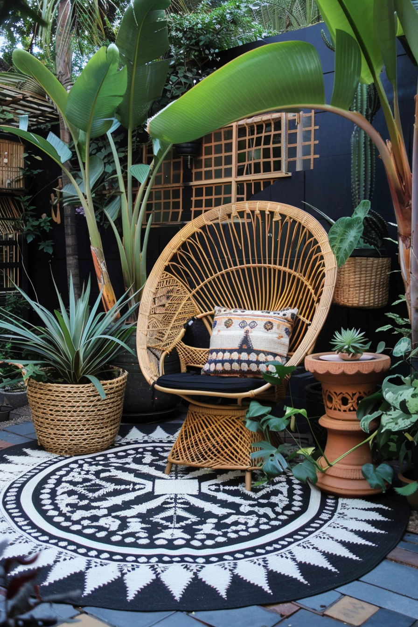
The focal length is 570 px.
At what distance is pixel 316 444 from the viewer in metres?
2.94

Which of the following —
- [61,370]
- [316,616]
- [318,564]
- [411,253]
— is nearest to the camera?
[316,616]

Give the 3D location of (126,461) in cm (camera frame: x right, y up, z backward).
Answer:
(-41, -73, -283)

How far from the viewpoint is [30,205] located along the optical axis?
5.36 m

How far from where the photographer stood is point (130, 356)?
11.5 ft

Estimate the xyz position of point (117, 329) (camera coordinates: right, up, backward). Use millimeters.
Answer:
(-519, -88, -3225)

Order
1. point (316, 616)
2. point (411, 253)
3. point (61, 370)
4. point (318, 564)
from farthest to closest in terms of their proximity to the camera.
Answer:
point (61, 370), point (411, 253), point (318, 564), point (316, 616)

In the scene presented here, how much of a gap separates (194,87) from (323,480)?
1.71 metres

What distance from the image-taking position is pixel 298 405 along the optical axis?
10.9ft

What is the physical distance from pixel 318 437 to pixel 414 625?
132 centimetres

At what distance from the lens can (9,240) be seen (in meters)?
5.22

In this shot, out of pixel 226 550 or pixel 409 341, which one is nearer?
pixel 226 550

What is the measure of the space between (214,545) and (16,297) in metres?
3.72

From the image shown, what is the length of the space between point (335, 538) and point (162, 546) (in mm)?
612

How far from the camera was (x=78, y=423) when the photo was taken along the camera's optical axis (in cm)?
289

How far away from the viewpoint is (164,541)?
199 cm

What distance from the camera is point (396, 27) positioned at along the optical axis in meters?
2.15

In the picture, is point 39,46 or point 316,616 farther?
point 39,46

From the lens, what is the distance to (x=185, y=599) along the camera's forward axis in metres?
1.63

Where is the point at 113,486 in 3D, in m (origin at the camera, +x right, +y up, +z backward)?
(-0.42, -0.76, -2.49)

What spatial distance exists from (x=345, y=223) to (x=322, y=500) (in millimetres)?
1202

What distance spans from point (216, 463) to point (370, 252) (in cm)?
128
